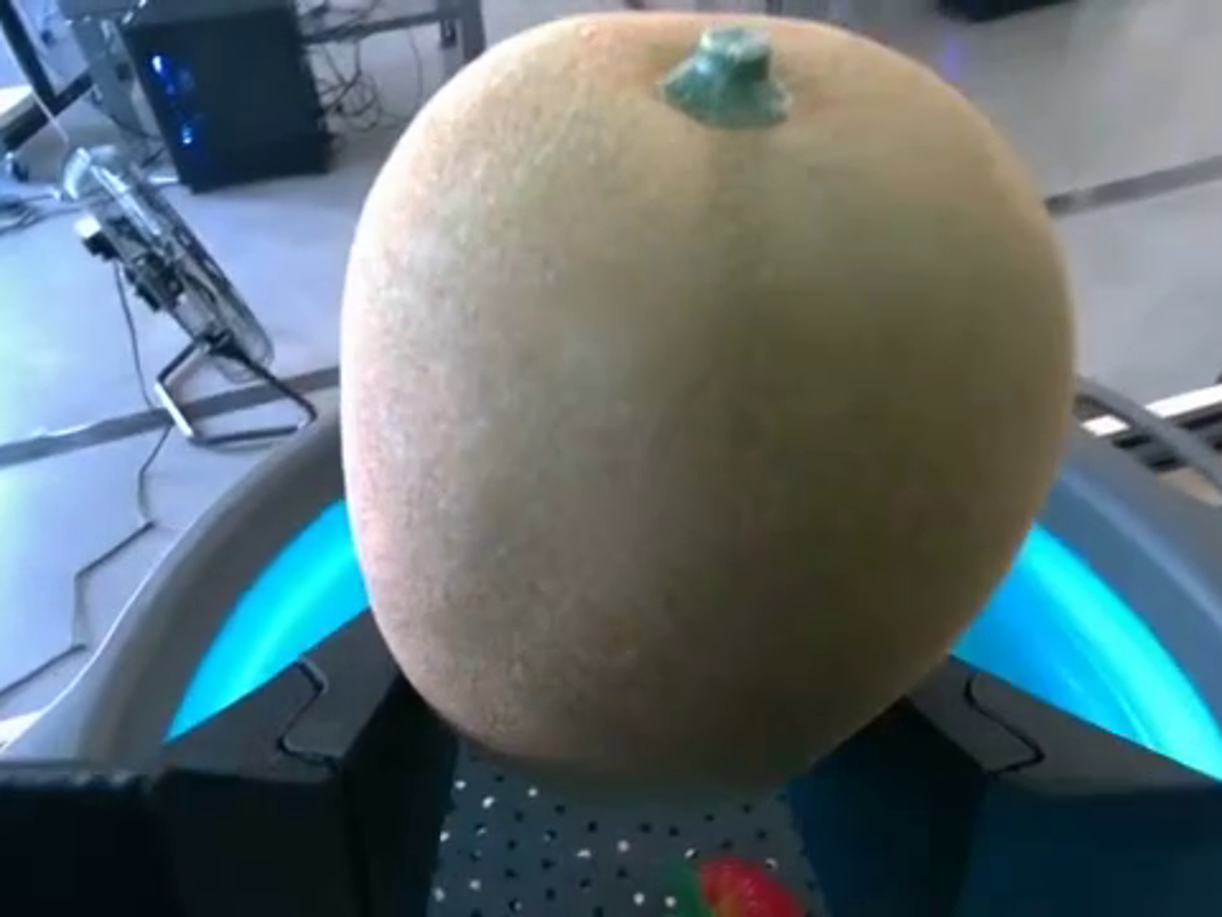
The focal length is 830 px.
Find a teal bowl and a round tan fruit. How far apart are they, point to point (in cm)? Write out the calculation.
Teal bowl: pixel (255, 648), depth ≈ 17.1 cm
Round tan fruit: pixel (701, 383), depth ≈ 5.7 cm
Offset across the image ≈ 8.1 cm
Depth offset = 17.1 − 5.7 = 11.4 cm
Straight-line distance = √(offset across the image² + depth offset²) = √(8.1² + 11.4²) = 14.0 cm
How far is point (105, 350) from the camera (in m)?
1.987
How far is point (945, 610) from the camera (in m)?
0.064
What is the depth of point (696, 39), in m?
0.063
